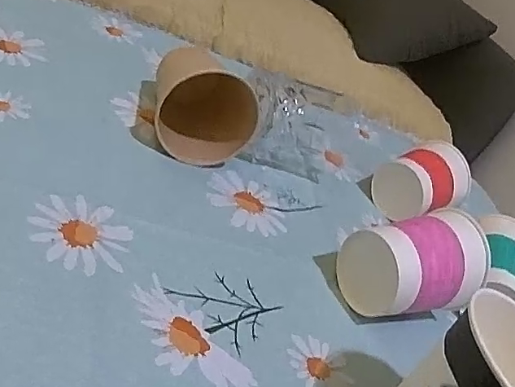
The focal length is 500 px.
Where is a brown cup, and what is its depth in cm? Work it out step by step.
Location: (205, 114)
Edges: (156, 105), (257, 108)
Apparent size = √((257 − 156)² + (108 − 105)²) = 101 px
Physical size ≈ 6.9 cm
Distance from the camera = focal length × physical size ÷ apparent size = 500 × 6.9 ÷ 101 = 34.2 cm
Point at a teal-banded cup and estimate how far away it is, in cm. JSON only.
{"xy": [512, 246], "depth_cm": 37.4}
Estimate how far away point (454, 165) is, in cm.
43.9
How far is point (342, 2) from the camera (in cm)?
111.6
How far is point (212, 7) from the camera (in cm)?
79.3
